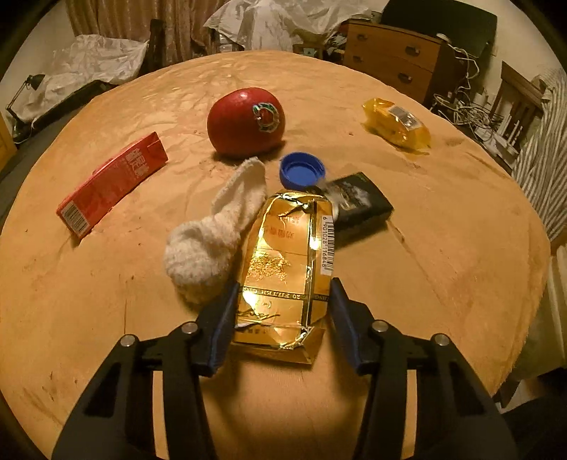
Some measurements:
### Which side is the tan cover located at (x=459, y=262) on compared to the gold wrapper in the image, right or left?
right

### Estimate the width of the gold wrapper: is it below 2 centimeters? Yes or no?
no

